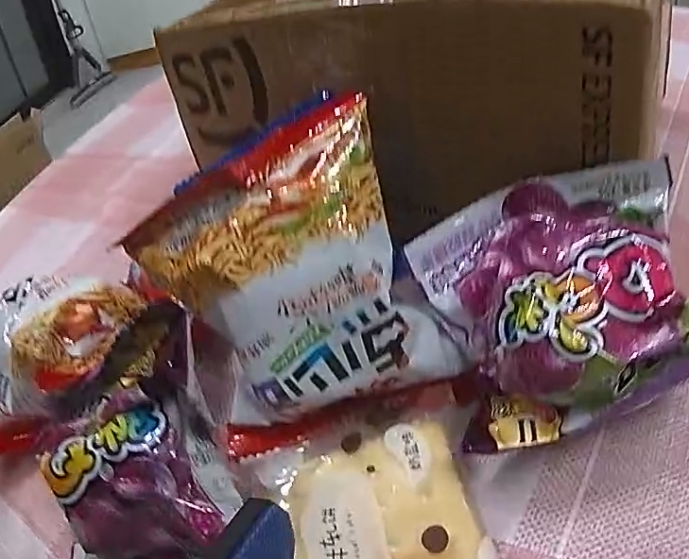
Measured from the camera, the farther of pixel (x=447, y=32) and pixel (x=63, y=451) is pixel (x=447, y=32).
The depth of pixel (x=563, y=431) is 15.6 cm.
Measured from the camera, pixel (x=636, y=436) is 16.6 cm away.
Depth-wise, of pixel (x=404, y=330) and pixel (x=430, y=190), the nearer is pixel (x=404, y=330).
The straight-line distance between pixel (x=507, y=546) and pixel (x=430, y=190) is 14.0 cm.
